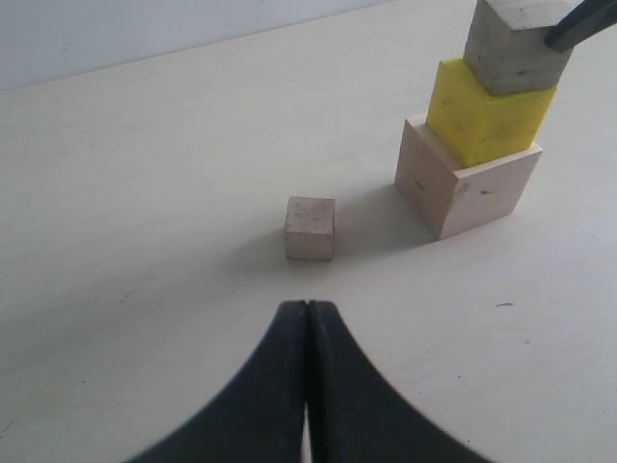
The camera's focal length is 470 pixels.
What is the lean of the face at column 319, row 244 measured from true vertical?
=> Approx. 0 degrees
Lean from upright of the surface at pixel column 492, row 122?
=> Approx. 0 degrees
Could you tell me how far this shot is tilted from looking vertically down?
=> Approx. 38 degrees
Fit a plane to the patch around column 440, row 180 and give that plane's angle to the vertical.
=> Approx. 0 degrees
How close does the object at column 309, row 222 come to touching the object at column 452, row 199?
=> Approx. 78 millimeters
